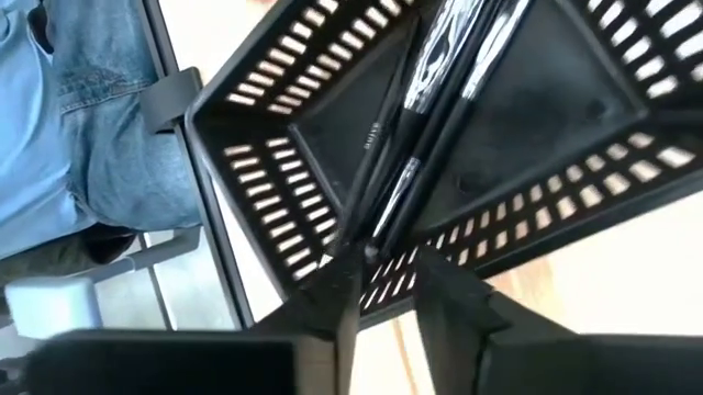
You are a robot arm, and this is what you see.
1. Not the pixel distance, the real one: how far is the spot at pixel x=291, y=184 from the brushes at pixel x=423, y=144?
~6.4 cm
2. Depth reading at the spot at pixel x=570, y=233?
~9.1 cm
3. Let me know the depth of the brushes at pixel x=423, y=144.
~14.9 cm
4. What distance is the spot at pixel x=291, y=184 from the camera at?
~17.0 cm
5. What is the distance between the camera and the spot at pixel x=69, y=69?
~52.9 cm
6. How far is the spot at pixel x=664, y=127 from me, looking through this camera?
~10.7 cm
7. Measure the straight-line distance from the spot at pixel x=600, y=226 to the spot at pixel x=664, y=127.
~4.8 cm
